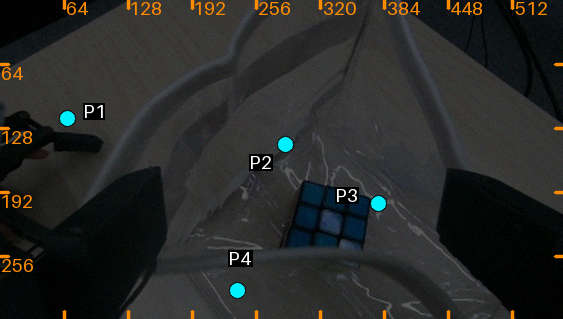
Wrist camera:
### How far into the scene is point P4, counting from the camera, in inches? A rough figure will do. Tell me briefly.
About 11 inches from the camera.

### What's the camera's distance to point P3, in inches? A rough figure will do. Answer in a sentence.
It's roughly 12 inches from the lens.

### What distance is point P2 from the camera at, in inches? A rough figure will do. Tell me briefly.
Somewhere near 13 inches.

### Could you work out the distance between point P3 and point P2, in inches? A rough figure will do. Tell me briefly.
Close to 4 inches.

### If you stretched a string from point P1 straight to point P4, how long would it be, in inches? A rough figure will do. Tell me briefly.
Close to 10 inches.

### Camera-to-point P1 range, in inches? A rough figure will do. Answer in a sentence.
The camera is 13 inches from point P1.

